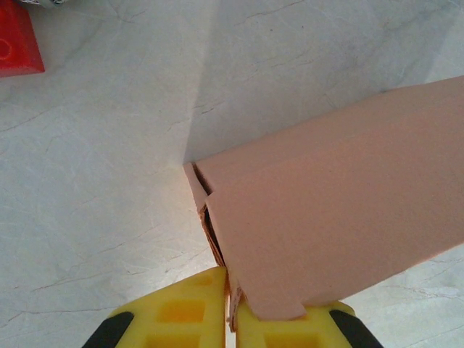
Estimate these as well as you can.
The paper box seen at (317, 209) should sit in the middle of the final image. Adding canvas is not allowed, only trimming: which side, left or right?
left
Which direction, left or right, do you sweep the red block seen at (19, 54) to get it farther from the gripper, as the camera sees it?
left
